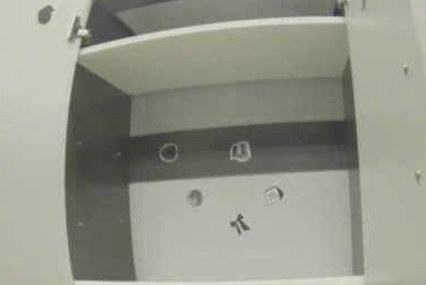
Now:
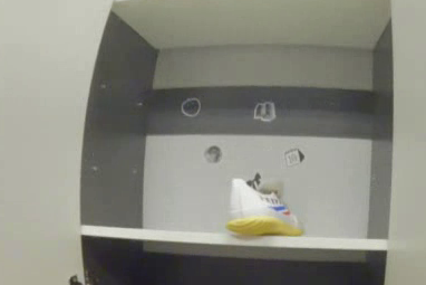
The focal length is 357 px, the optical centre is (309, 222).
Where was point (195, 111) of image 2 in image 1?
[173, 156]
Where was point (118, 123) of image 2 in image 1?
[99, 175]
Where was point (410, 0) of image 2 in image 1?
[363, 28]
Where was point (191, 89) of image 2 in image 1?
[167, 135]
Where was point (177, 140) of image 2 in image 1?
[159, 186]
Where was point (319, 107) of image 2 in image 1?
[292, 142]
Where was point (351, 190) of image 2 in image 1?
[332, 223]
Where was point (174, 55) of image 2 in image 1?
[147, 100]
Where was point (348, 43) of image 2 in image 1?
[314, 73]
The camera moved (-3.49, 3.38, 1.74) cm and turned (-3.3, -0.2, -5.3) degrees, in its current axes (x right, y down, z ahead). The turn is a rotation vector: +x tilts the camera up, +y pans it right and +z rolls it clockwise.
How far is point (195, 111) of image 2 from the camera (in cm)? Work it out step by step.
Same point in image 1: (173, 156)
Lens distortion: too large to triangulate
Depth by eye: about 70.7 cm
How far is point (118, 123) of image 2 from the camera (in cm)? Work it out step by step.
Same point in image 1: (99, 175)
Lens distortion: too large to triangulate
Depth by eye: about 57.2 cm
